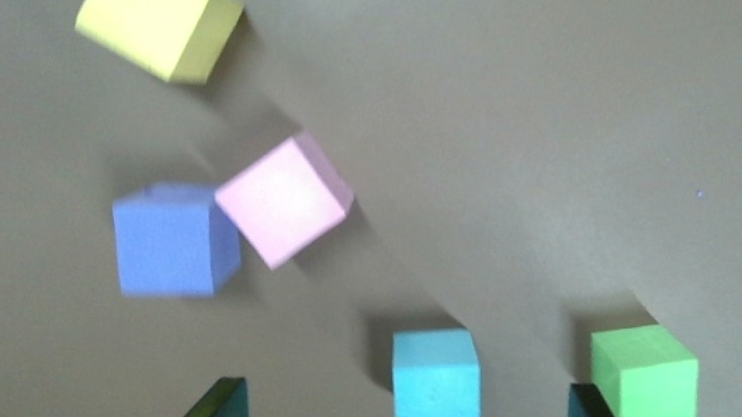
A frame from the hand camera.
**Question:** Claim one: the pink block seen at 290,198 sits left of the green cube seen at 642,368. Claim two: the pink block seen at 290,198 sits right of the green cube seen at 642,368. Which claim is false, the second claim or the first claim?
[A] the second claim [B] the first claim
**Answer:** A

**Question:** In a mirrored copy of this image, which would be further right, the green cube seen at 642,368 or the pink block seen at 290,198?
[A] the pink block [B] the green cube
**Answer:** A

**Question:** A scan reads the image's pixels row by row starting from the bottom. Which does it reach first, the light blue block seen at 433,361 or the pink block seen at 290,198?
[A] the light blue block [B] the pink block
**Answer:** A

